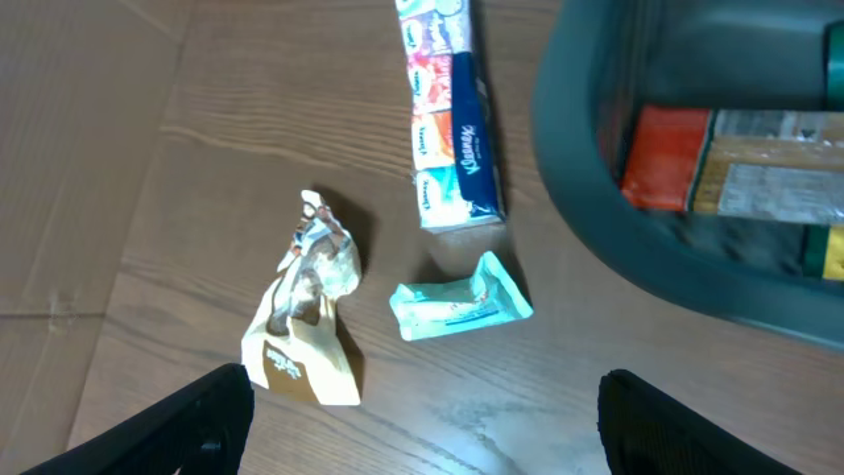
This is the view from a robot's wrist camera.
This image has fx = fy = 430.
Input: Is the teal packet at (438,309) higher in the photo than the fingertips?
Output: Yes.
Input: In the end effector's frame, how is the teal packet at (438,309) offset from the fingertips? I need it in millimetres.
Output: 12mm to the right, 151mm down and 242mm forward.
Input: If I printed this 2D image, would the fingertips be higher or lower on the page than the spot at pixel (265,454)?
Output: Higher.
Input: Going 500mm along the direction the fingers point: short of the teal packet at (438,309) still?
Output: No.
